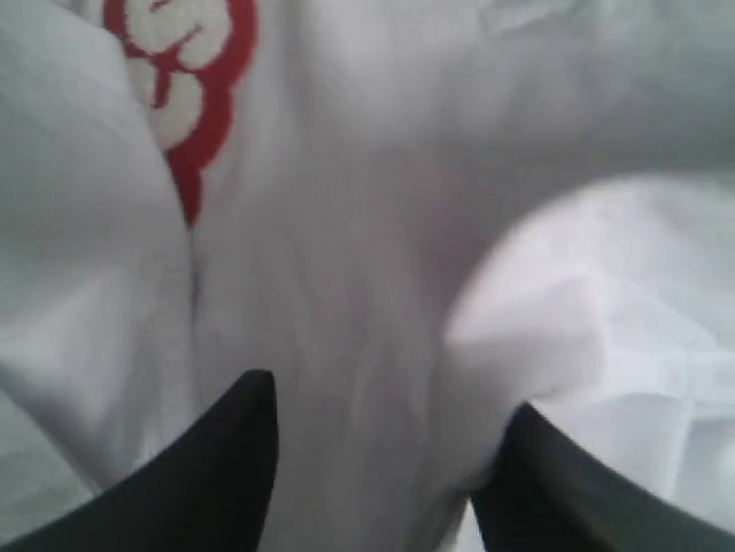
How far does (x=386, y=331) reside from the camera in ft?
0.577

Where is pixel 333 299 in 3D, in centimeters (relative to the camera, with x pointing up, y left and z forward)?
(-1.5, 1.0, 18.1)

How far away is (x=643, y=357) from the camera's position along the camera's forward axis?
154mm

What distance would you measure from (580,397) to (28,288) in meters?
0.176

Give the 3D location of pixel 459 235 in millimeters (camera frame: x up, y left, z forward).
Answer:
(6, -29, 174)

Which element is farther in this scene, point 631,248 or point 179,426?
point 179,426

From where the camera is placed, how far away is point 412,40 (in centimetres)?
18.5

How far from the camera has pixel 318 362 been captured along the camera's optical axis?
0.590ft

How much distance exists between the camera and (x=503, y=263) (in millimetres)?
167

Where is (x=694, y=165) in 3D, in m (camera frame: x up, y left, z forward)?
(0.025, -0.092, 0.161)

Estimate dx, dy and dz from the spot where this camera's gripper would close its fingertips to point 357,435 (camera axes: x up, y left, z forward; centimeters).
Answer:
(-2.2, 0.4, 5.4)

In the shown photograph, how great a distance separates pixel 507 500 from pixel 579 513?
25 mm

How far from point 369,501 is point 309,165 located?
0.107 meters

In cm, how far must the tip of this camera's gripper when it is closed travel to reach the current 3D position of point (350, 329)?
6.0

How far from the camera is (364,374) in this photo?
176mm

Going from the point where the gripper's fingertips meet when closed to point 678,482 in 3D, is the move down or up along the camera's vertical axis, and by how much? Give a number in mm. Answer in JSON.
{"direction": "down", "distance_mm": 25}

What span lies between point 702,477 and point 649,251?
60 millimetres

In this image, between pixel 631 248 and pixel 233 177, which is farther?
pixel 233 177

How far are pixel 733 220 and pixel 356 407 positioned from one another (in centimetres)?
12.0

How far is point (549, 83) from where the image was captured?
0.173m

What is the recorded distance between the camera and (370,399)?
0.175 meters

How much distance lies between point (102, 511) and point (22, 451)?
14.8cm

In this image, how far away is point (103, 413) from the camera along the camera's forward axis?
0.189 metres

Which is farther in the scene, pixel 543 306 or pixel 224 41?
pixel 224 41

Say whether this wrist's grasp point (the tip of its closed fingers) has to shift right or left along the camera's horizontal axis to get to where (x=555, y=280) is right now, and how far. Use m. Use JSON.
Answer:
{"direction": "right", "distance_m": 0.053}
